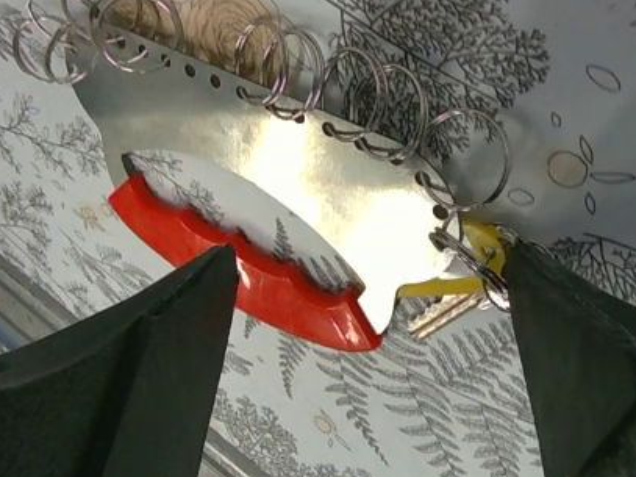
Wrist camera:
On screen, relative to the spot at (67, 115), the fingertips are lower.
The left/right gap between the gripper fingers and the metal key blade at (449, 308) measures 2.1 cm right.
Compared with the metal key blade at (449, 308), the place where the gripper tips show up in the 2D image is higher.
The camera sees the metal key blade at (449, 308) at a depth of 16.9 cm.
